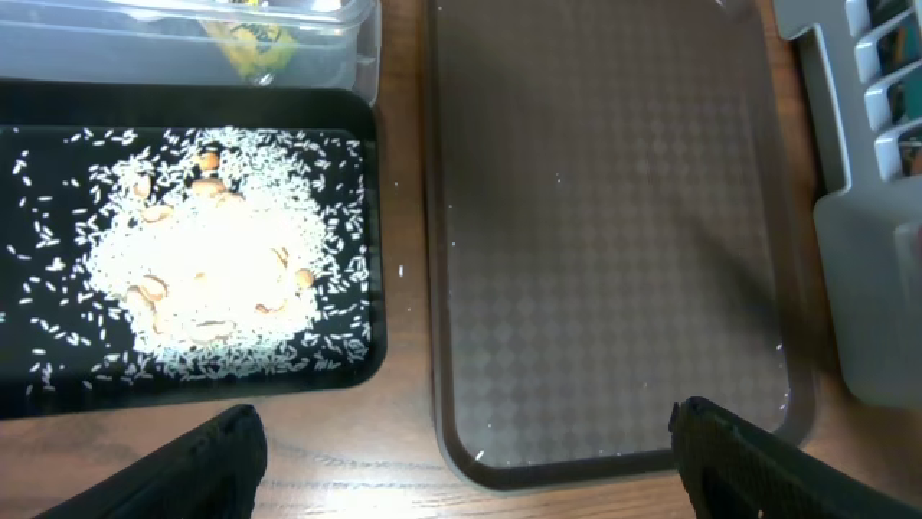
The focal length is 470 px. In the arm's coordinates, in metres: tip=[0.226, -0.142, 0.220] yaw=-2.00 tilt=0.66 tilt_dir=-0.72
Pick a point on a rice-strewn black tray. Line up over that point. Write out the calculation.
Rice-strewn black tray: at (58, 397)
Spot straight below the gripper: (389, 367)
Error right in the image ~ -0.192 m
Error up in the image ~ -0.018 m
Image right, in the arm's axes = (cos(yaw), sin(yaw)) = (cos(-2.00), sin(-2.00)) = (-0.416, -0.909)
Image up, in the arm's axes = (-sin(yaw), cos(yaw)) = (0.909, -0.416)
Move = error right * image right + error up * image up = -0.192 * (-0.416, -0.909) + (-0.018) * (0.909, -0.416) = (0.064, 0.182) m
New position = tip + move = (0.226, -0.142) + (0.064, 0.182) = (0.290, 0.040) m
Distance to move = sqrt(0.064**2 + 0.182**2) = 0.193 m
Lined up before the move (within 0.02 m)? 0.193 >= 0.02, so no
